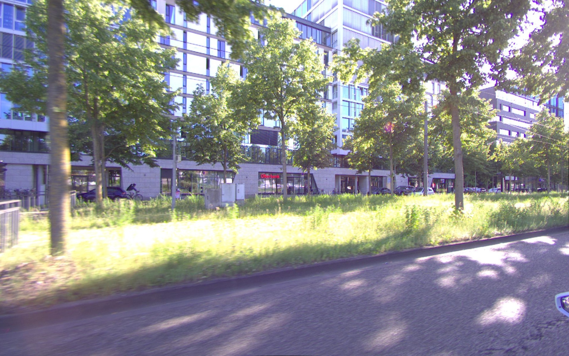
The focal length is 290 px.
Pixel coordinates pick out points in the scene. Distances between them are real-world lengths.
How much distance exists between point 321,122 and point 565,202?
81.2 ft

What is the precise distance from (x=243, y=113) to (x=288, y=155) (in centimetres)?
1936

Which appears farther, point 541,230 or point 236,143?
point 236,143

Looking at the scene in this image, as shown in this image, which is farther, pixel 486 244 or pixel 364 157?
pixel 364 157

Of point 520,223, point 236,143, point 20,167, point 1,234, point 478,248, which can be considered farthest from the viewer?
point 20,167

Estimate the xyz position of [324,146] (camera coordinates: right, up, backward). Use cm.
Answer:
(476, 403, -3646)

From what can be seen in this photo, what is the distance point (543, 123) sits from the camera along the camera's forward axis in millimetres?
36933

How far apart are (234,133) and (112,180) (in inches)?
749

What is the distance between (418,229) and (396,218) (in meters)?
0.69

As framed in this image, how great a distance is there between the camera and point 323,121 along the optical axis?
1187 inches

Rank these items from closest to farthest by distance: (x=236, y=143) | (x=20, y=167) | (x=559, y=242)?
(x=559, y=242) → (x=236, y=143) → (x=20, y=167)

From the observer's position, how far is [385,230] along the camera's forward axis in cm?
699

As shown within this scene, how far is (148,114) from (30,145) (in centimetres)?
2794

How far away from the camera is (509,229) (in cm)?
812

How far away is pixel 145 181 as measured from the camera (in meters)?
37.2

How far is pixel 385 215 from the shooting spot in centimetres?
799

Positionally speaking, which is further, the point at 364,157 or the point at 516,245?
the point at 364,157

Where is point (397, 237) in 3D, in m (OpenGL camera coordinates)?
(2.37, -1.18, -6.26)

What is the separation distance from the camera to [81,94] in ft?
44.3

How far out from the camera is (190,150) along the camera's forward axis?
2760 centimetres

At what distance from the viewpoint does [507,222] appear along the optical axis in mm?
8404

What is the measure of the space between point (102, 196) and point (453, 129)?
15.1 m

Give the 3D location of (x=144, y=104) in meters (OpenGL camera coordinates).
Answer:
(-7.20, 3.68, -14.75)
